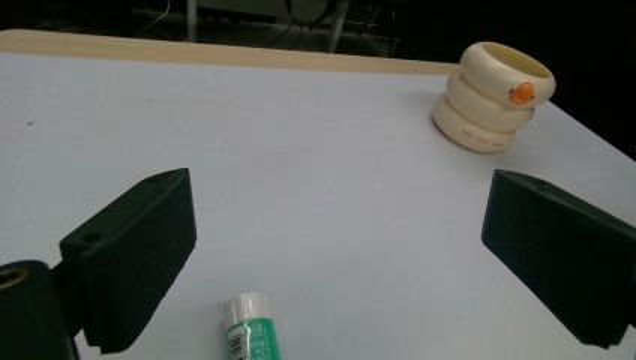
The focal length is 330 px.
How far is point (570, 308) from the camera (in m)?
0.07
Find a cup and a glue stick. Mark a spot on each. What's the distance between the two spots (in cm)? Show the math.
Cup: pixel (495, 95), depth ≈ 33.7 cm
Glue stick: pixel (251, 330), depth ≈ 15.9 cm
Difference across the image ≈ 27.1 cm
Depth difference = 33.7 - 15.9 = 17.8 cm
Distance = √(difference across the image² + depth difference²) = √(27.1² + 17.8²) = 32.4 cm
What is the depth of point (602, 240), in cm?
6.7
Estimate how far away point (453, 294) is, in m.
0.24
